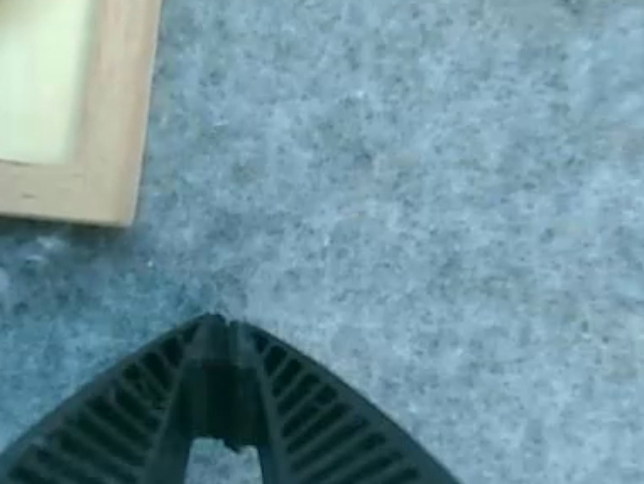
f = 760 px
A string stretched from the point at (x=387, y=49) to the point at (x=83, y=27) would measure 5.7 centimetres.
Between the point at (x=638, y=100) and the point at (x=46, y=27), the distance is 11.0 centimetres.
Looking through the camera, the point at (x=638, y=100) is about 14.1 centimetres away.
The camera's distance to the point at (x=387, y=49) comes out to 14.1 centimetres.
